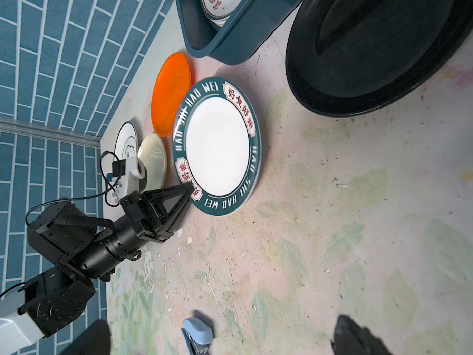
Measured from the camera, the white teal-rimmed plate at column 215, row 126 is 356 millimetres away.
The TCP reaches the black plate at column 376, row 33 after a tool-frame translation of 141 millimetres right, 115 millimetres up and 178 millimetres forward.
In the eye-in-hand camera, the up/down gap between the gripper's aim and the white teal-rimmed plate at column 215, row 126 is 15 millimetres up.
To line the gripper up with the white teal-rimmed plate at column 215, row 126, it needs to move 2 millimetres right.
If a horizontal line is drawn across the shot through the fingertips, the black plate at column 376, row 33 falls above it.
